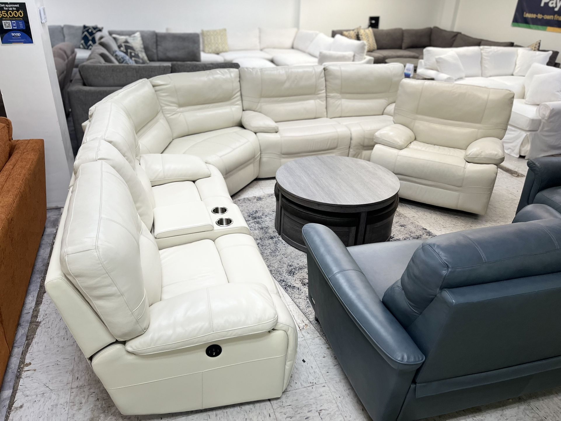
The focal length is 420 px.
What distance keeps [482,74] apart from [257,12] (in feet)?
13.7

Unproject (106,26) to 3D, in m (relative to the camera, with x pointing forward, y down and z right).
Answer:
(7.20, -3.18, -3.00)

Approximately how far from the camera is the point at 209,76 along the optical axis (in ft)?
12.3

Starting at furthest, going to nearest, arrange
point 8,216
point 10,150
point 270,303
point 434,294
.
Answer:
point 10,150, point 8,216, point 270,303, point 434,294

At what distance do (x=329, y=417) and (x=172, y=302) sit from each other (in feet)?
2.71

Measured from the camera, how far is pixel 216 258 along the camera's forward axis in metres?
2.06

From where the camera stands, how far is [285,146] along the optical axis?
148 inches

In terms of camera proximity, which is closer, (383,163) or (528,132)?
(383,163)

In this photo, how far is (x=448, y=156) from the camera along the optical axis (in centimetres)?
342

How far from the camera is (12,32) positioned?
9.14 feet

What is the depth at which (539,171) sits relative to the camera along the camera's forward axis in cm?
283

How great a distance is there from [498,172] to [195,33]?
5100mm

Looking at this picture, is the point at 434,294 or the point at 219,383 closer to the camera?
the point at 434,294

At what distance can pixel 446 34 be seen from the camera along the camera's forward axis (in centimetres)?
777

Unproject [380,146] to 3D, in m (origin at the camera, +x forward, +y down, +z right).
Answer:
(3.58, -0.55, 0.86)

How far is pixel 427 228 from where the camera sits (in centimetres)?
320

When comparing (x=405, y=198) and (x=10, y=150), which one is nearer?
(x=10, y=150)

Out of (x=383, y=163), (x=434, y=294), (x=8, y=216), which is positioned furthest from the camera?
(x=383, y=163)

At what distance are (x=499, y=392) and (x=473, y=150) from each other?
213 centimetres

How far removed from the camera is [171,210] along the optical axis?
2322 millimetres

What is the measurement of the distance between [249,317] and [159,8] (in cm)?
727

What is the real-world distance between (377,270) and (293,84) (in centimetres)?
263

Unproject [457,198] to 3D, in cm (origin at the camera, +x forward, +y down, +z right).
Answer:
(331, -9, 141)
